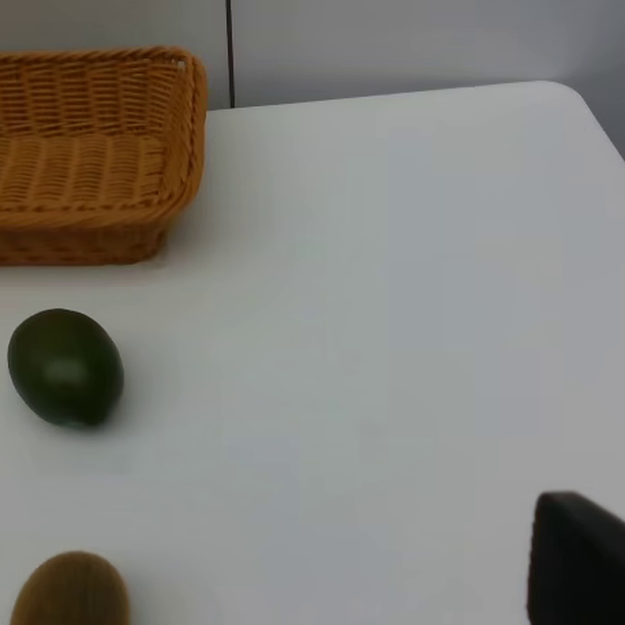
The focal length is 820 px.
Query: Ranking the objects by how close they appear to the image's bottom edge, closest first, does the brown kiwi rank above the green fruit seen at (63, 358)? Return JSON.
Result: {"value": "yes"}
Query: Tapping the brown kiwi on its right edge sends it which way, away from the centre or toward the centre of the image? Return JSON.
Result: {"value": "away from the centre"}
